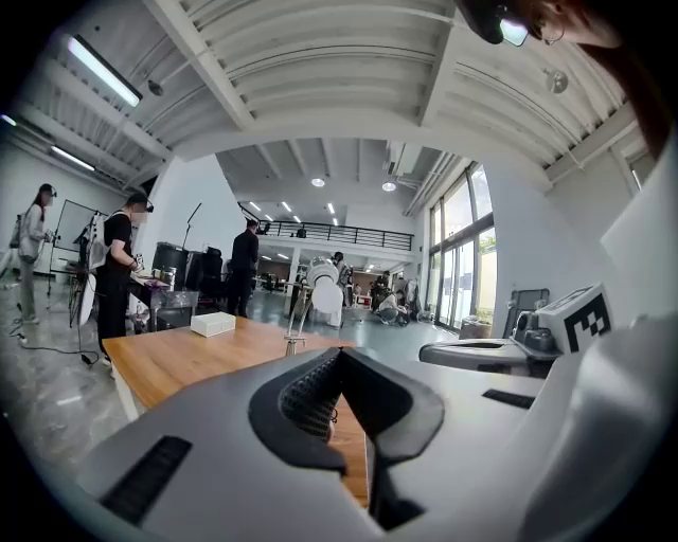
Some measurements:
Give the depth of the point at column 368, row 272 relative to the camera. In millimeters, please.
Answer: Its depth is about 6669 mm.
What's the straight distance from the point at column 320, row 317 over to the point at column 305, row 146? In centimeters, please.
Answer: Roughly 581.4 cm.
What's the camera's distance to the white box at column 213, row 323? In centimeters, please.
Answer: Close to 71.6 cm.
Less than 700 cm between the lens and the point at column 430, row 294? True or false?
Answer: true
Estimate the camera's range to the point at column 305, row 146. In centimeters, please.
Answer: Close to 494.5 cm.
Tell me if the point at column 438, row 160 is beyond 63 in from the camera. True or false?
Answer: true
